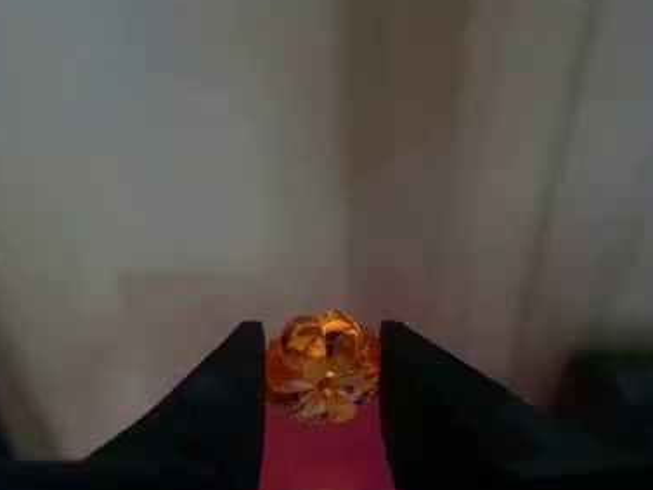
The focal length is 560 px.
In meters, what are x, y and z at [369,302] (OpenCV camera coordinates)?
(0.012, 0.016, 0.162)

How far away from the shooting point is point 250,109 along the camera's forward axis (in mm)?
131

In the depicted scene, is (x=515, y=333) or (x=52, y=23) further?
(x=515, y=333)

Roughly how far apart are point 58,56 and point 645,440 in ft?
0.533

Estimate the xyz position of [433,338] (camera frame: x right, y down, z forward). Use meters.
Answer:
(0.030, 0.027, 0.169)

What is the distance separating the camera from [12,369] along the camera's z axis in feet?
0.611

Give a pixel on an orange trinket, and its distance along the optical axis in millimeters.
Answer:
[324,364], 105 millimeters

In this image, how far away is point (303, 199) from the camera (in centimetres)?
14.4

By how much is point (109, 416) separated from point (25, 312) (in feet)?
0.170

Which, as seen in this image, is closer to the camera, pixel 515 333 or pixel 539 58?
pixel 539 58

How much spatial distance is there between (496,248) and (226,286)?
0.073 meters

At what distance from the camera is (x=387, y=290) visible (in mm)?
159

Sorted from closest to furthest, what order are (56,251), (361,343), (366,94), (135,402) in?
1. (361,343)
2. (366,94)
3. (56,251)
4. (135,402)

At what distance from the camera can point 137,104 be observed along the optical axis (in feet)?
0.431

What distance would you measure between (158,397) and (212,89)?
113 millimetres

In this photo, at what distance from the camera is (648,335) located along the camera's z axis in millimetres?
164

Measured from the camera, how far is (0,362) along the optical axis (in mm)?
185

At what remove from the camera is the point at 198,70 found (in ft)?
0.415
